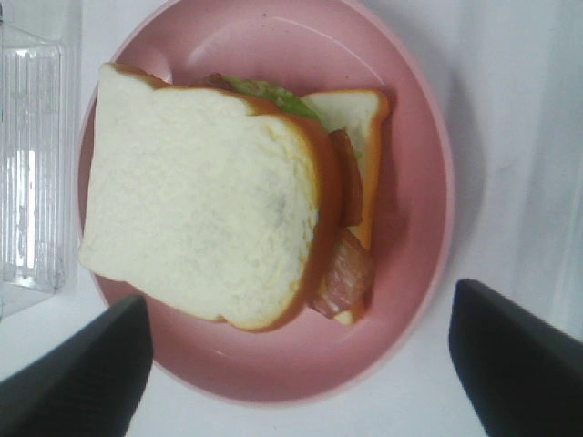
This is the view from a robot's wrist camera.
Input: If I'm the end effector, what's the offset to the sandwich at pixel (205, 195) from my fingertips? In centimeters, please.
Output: 3.6 to the left; 0.5 up; 8.4 forward
